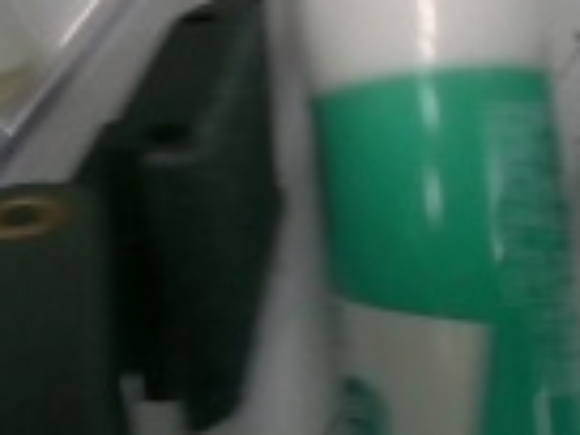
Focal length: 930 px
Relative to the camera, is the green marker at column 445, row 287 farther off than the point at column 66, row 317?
Yes
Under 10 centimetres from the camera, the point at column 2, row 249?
Yes
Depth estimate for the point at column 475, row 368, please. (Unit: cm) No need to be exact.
Roughly 8 centimetres
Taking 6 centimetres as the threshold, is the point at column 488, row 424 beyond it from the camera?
Yes
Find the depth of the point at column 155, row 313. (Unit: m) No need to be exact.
Roughly 0.08 metres
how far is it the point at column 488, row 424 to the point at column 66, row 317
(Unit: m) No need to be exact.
Roughly 0.04 metres
